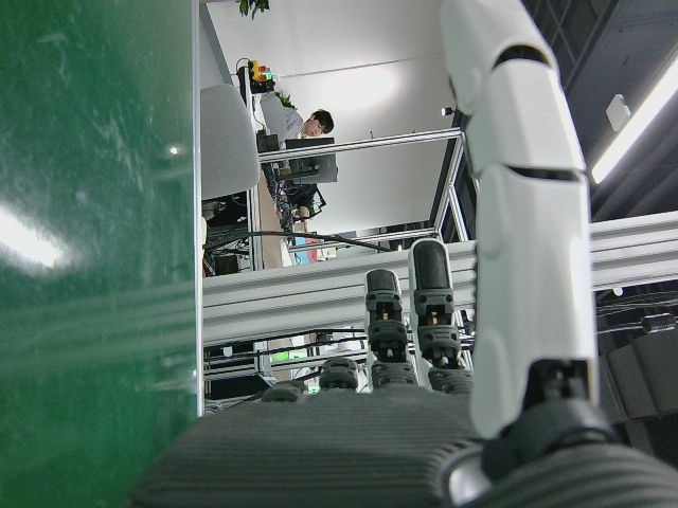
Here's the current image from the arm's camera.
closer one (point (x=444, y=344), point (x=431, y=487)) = point (x=431, y=487)
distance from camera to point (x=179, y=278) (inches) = 12
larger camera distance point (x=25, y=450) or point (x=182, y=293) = point (x=182, y=293)
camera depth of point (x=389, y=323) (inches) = 9
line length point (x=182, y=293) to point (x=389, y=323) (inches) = 5
